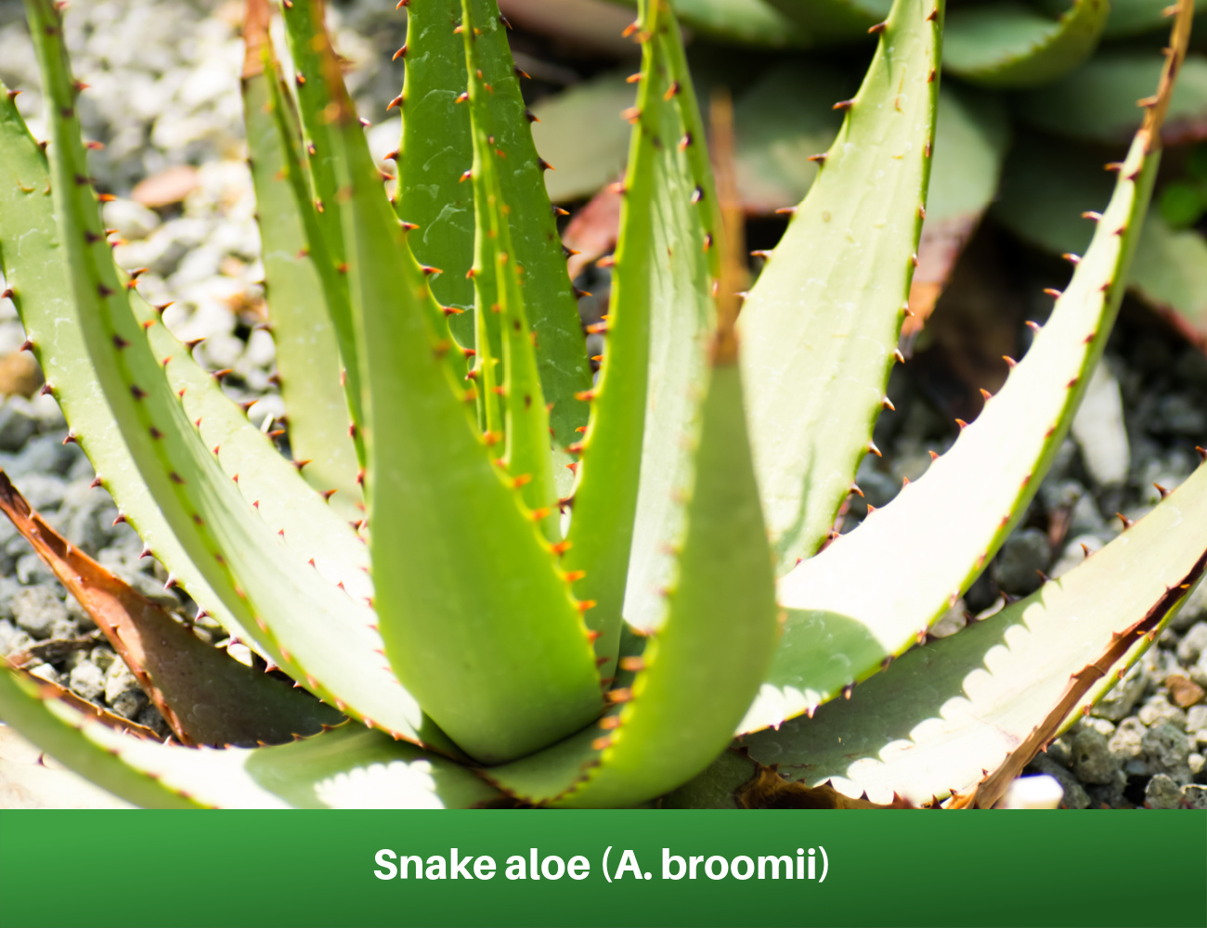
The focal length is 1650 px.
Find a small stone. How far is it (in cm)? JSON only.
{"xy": [1102, 430], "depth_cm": 68.8}
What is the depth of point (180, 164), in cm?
85.3
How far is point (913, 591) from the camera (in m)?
0.475
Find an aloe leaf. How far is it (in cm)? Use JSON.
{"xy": [449, 509], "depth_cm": 40.4}
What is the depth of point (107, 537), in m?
0.645
